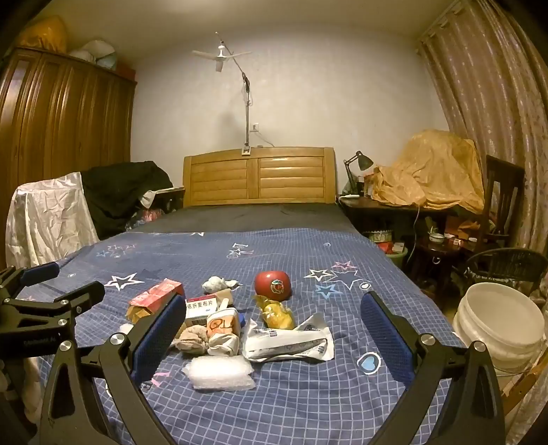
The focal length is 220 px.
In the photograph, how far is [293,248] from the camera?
776mm

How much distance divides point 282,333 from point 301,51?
95.65 inches

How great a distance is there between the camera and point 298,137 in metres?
1.914

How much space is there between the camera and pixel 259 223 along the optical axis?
4.201 ft

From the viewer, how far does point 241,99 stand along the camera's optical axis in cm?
189.0

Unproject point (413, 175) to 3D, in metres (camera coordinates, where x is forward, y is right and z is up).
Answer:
(1.405, 1.091, 0.375)

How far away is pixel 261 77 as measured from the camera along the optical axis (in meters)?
1.822

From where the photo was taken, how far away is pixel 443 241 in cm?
92.8

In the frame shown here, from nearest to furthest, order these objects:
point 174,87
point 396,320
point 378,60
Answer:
point 396,320 → point 378,60 → point 174,87

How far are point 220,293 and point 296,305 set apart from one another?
0.503 ft

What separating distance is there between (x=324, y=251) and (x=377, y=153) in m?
1.569

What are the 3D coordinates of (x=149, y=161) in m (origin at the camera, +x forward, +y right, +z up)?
(2.020, -1.359, 0.678)

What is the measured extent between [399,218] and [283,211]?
0.852 meters

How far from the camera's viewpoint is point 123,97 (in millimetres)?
1791

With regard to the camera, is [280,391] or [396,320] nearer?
[396,320]

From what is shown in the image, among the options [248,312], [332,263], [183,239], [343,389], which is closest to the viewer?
[343,389]

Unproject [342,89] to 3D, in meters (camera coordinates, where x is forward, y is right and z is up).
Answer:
(1.753, 0.667, 1.315)

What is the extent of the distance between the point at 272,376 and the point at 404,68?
271.6 cm

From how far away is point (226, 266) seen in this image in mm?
652

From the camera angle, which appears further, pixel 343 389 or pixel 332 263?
pixel 332 263

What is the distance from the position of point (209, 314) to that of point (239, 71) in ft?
7.553

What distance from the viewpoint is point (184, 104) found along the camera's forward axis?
195.3cm

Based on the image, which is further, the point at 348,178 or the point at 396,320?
the point at 348,178
